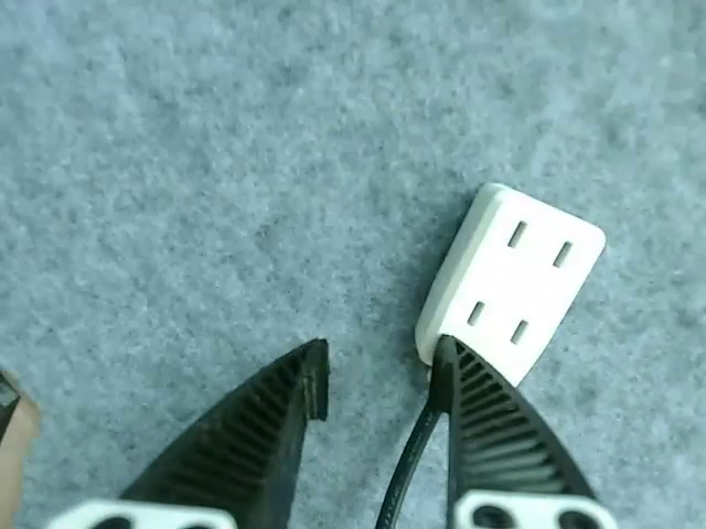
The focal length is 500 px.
The z-distance from the camera to the white outlet block near (513, 281) is 11.8 cm.
The point at (253, 272) appears at a camera distance of 13.6 cm.
In this image, the depth of the point at (267, 321) is roughly 14.0 cm.
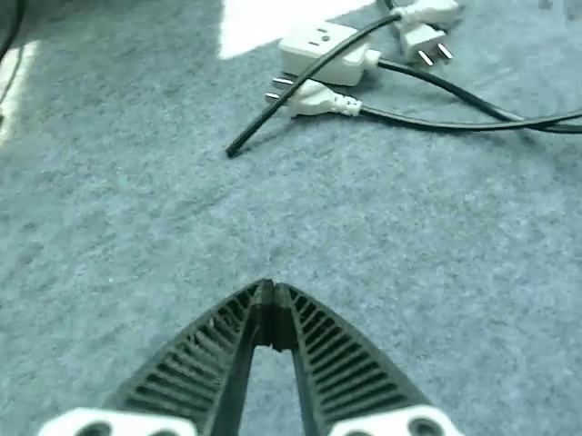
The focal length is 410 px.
The z-distance from the camera to the loose plug near (314, 99) is 22.2 cm.
The point at (374, 266) appears at a camera distance of 18.4 cm.
In this image, the depth of the point at (454, 136) is roughly 21.4 cm.
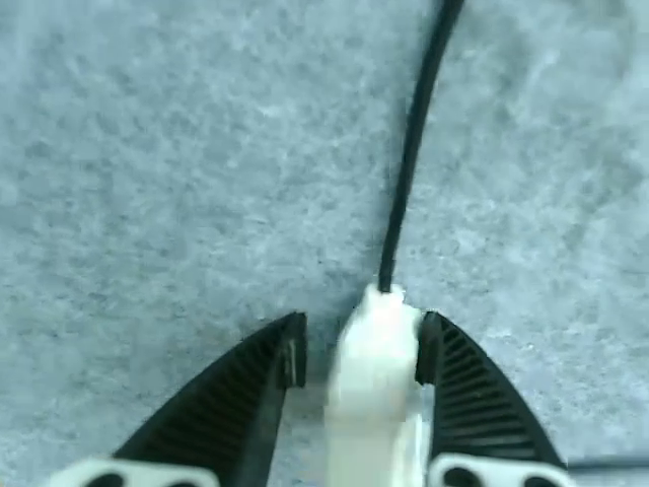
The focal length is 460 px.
The z-distance from the camera to the point at (246, 31) is 8.0 cm.
The point at (464, 275) appears at a camera distance of 11.5 cm.
In this image, the depth of the point at (93, 222) is roughly 10.2 cm.
